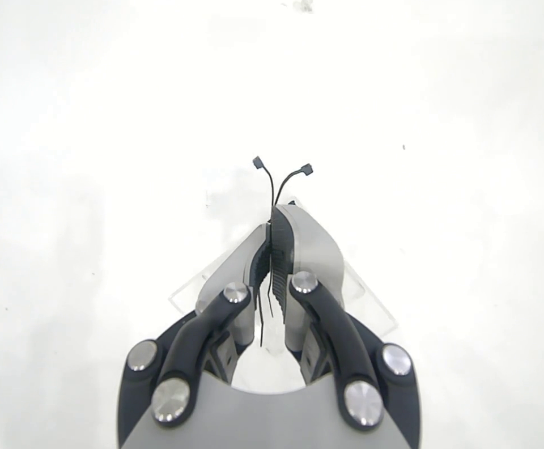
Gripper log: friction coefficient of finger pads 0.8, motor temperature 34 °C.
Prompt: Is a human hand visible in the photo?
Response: No, there isn't one.

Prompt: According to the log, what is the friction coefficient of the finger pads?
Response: 0.8

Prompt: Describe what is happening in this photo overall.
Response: A grey and black robotic gripper is seen from above, with its two fingers closed around a pair of thin black strips that look like zip ties. Beneath it is a bright white surface, with what appears to be a clear, see-through item partly hidden under the fingers.

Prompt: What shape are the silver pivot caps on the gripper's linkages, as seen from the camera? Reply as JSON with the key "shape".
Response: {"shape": "round"}

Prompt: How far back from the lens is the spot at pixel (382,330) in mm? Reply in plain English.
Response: The photo places the spot at pixel (382,330) at a depth of 180 mm.

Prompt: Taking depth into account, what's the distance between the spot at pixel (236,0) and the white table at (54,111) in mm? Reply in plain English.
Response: The spot at pixel (236,0) and the white table at (54,111) sit about 138 mm from each other.

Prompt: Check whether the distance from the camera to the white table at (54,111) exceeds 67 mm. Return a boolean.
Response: true

